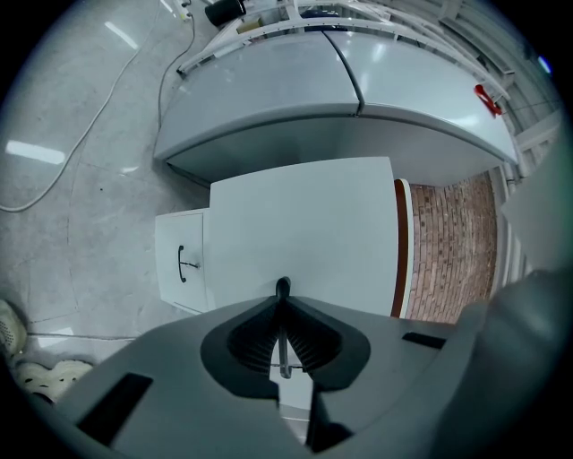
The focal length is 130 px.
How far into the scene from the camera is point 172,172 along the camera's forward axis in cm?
48.1

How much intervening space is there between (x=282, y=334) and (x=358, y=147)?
53.0 cm

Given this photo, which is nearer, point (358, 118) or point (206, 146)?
point (358, 118)

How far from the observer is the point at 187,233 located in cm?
36.9

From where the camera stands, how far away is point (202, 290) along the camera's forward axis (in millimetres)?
349

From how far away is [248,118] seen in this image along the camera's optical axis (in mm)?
273

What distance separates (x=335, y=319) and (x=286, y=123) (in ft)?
1.323

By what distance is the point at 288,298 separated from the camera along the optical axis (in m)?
0.103

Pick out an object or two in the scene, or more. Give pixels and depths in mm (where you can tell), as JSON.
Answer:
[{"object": "black handle", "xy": [179, 264], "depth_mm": 358}, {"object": "thin metal drawer handle", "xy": [284, 345]}]

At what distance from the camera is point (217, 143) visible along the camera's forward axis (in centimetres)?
36.7

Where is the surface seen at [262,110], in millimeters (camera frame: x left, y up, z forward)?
(52, 280, 255)

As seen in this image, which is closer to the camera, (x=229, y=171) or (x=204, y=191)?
(x=229, y=171)

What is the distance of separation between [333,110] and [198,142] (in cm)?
39.5

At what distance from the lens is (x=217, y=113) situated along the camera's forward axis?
0.922 ft

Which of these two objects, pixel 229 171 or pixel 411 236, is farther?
pixel 229 171

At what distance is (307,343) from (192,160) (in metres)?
0.644

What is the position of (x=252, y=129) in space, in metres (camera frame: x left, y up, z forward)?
(0.091, 0.279, 0.320)

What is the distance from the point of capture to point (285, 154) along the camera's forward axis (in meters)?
0.460
